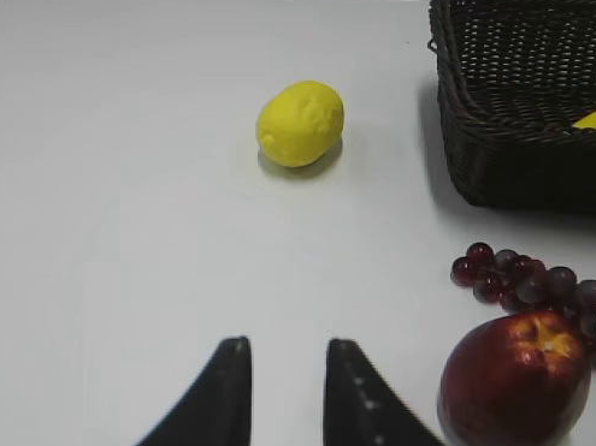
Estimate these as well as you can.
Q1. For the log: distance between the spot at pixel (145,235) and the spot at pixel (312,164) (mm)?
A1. Straight line: 142 mm.

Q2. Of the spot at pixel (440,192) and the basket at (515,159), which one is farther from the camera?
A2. The spot at pixel (440,192) is the more distant one.

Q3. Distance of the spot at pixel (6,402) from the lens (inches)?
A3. About 13.2 in.

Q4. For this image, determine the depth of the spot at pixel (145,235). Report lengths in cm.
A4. 41.5 cm from the camera.

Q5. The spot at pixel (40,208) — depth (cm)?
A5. Approximately 42.6 cm.

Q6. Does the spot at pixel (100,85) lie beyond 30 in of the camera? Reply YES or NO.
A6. NO

